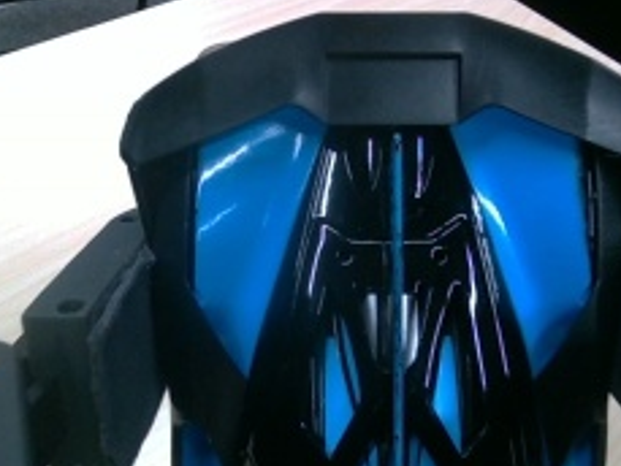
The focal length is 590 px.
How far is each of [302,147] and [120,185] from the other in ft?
0.857

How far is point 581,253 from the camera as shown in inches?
2.80

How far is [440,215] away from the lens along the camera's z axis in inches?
2.81

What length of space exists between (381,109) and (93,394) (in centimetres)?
4.6

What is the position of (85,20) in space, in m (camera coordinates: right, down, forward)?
(-0.510, -0.483, 1.315)

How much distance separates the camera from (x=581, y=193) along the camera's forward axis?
0.072m

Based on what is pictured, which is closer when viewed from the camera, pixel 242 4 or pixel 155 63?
pixel 155 63

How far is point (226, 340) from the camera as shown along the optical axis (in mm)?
75

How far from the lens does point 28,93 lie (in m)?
0.347

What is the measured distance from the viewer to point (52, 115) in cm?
33.8

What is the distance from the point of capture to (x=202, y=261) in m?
0.075

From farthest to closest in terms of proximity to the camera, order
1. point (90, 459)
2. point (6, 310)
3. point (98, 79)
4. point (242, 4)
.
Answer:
1. point (242, 4)
2. point (98, 79)
3. point (6, 310)
4. point (90, 459)

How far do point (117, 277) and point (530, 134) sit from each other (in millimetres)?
54

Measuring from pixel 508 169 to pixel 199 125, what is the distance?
3.8cm

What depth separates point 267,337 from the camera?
7.4cm

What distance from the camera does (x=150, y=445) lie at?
240 mm

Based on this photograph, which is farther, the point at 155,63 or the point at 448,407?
the point at 155,63

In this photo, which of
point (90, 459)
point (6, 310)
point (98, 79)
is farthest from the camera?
point (98, 79)

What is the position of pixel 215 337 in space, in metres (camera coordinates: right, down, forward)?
(-0.012, 0.013, 0.075)

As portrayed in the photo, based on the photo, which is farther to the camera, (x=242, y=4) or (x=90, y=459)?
(x=242, y=4)

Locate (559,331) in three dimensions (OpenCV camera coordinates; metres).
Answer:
(0.030, 0.012, 0.071)

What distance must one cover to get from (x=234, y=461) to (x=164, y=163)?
39 millimetres

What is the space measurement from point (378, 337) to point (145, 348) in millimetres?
30
